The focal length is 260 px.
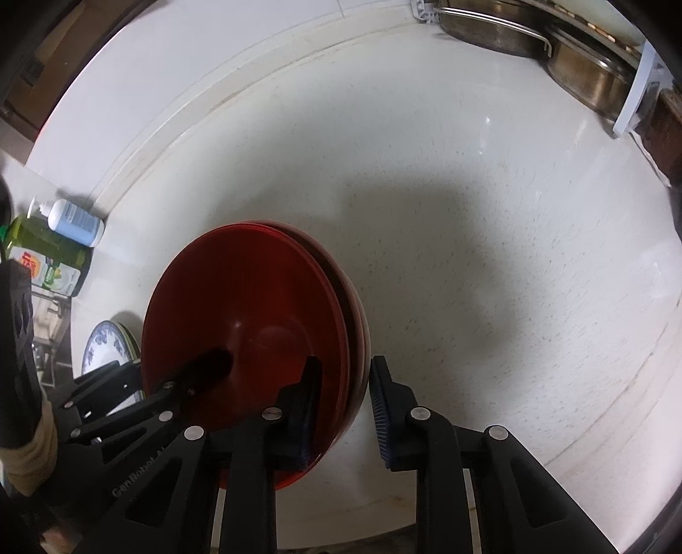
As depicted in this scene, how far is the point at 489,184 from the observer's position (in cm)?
16.2

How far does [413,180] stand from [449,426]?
16.8cm

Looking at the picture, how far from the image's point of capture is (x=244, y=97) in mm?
286

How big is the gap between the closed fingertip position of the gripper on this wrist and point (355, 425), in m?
0.047

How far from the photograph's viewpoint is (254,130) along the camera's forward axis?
9.81 inches

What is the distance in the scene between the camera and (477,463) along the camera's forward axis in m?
0.060

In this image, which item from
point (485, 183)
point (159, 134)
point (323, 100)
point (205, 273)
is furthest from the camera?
point (159, 134)

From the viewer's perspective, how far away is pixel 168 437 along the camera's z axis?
0.243 feet

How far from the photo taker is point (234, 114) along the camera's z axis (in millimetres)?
277

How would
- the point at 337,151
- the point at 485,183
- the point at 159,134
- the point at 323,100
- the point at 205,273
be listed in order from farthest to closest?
the point at 159,134, the point at 323,100, the point at 337,151, the point at 485,183, the point at 205,273

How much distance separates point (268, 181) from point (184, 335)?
154 millimetres

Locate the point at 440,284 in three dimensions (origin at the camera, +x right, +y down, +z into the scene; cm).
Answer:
(6.0, -0.6, 15.5)

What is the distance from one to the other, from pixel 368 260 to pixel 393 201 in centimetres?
4.9

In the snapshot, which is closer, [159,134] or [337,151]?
[337,151]

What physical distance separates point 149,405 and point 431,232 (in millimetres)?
188

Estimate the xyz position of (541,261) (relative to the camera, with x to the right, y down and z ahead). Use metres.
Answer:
(0.133, -0.022, 0.139)

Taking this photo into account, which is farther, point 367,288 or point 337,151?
point 337,151

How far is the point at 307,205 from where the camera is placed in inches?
7.73

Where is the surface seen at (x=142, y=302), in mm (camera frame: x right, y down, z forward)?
(-227, 10, 230)

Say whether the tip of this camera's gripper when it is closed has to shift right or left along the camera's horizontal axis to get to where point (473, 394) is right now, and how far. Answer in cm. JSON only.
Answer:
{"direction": "right", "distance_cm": 7.5}

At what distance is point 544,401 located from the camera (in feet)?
0.388

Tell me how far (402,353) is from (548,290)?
0.353 ft

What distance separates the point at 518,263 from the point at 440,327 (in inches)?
2.75

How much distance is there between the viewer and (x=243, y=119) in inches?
10.43

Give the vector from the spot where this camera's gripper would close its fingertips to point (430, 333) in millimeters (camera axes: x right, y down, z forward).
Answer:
(50, -13, 20)

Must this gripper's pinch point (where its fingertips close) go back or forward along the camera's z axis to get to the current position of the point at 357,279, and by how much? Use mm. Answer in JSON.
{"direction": "forward", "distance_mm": 40}

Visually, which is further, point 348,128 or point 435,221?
point 348,128
